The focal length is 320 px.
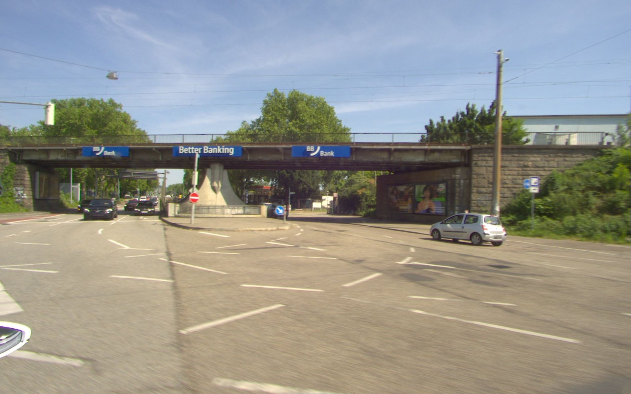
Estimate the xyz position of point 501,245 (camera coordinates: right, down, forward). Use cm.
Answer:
(865, 189, 1510)

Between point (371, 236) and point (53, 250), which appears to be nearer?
point (53, 250)

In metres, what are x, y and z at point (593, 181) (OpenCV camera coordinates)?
(18.21, -1.37, 21.16)

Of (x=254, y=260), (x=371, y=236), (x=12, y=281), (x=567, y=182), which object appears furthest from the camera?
(x=567, y=182)

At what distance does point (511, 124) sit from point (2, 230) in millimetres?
32919

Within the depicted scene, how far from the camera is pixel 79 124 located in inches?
2243

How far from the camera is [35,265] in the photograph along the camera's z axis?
7.40 meters

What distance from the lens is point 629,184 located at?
1993 centimetres

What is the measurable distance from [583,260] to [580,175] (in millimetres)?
14803

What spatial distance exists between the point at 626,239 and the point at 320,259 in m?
18.1

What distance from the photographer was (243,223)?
19.8m

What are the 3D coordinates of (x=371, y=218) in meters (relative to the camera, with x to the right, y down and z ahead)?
(5.98, 1.64, 34.52)

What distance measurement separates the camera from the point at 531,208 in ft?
72.0

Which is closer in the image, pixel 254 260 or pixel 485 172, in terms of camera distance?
pixel 254 260

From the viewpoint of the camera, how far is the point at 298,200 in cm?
5795

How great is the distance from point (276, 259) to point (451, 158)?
22.7 meters

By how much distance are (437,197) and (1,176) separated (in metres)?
43.1

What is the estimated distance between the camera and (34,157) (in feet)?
110

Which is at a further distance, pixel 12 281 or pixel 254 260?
pixel 254 260

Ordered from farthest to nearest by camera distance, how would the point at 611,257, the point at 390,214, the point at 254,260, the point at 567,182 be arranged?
1. the point at 390,214
2. the point at 567,182
3. the point at 611,257
4. the point at 254,260

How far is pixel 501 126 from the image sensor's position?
21218 mm

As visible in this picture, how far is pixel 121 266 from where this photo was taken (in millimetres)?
7621

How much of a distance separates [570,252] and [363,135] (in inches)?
656
